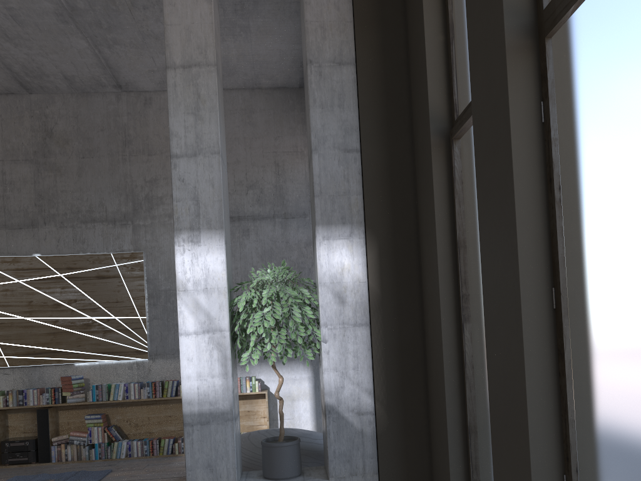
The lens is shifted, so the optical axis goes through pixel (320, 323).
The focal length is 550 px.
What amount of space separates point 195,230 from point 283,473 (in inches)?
83.4

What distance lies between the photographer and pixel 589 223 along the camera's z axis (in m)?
2.40

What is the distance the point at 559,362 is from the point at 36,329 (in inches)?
277

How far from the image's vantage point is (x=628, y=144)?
2.11 m

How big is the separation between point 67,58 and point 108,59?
0.49 m

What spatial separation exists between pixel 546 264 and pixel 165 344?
607cm

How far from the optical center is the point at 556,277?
2.66 meters

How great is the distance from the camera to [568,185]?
256cm

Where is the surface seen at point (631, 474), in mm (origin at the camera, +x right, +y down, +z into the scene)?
(1247, 606, 2202)

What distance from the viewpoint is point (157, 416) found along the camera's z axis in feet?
25.3

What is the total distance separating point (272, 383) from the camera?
7.84m

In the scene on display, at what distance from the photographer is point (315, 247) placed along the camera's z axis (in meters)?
4.66

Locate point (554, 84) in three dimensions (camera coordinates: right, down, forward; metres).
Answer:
(1.13, -1.15, 2.63)

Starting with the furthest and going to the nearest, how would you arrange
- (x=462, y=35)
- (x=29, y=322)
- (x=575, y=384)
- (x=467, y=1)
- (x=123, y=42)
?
1. (x=29, y=322)
2. (x=123, y=42)
3. (x=462, y=35)
4. (x=467, y=1)
5. (x=575, y=384)

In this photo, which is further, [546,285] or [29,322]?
[29,322]

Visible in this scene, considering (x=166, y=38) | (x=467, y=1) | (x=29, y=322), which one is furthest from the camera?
(x=29, y=322)

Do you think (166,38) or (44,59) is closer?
(166,38)

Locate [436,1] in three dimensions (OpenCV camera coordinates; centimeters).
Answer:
(86, -239, 408)

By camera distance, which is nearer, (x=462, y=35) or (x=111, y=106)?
(x=462, y=35)

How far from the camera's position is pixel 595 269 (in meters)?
2.38

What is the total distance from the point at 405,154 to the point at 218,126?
1.55m

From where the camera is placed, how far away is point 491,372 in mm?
3105

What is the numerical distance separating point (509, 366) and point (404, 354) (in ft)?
5.59
